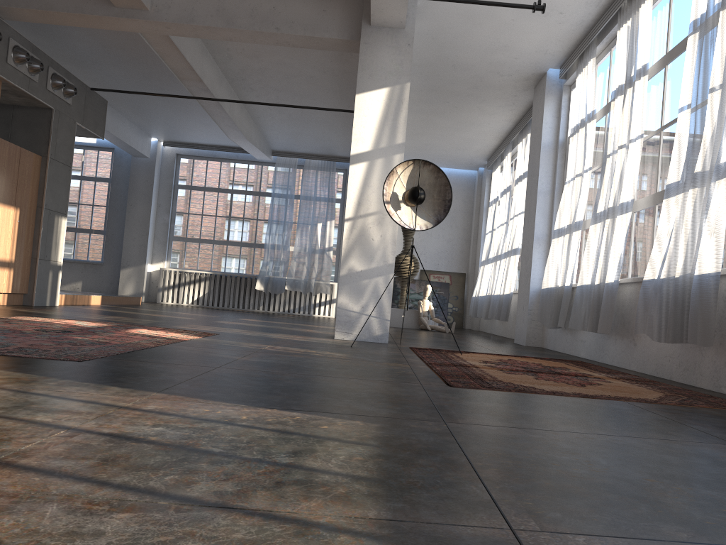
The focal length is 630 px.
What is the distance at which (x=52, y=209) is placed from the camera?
882 centimetres

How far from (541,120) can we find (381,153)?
3.37 metres

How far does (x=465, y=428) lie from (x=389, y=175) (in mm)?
4392

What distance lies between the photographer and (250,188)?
15.7 meters

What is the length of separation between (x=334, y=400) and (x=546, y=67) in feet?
25.2

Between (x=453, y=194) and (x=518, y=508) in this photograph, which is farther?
(x=453, y=194)

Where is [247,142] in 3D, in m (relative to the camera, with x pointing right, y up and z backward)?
(-2.96, 2.96, -13.01)

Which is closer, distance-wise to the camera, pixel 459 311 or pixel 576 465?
pixel 576 465

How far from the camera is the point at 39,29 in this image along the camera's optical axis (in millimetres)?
9096

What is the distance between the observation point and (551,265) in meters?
8.34

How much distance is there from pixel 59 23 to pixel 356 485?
7.81 meters

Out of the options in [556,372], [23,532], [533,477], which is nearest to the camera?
[23,532]

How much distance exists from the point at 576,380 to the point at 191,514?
3.61 meters

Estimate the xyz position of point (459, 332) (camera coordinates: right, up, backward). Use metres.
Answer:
(1.38, -0.91, -12.41)

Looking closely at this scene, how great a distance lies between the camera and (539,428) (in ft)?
7.71

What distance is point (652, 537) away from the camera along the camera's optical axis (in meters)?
1.23

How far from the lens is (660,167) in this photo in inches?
232

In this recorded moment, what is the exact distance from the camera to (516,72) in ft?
30.1

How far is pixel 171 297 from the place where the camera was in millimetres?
15292

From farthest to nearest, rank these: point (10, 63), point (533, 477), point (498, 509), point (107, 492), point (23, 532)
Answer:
point (10, 63), point (533, 477), point (498, 509), point (107, 492), point (23, 532)

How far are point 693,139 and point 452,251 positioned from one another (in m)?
10.9

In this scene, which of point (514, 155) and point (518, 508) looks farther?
point (514, 155)

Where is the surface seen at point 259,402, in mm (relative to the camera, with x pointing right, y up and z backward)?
(-501, -444, -2409)
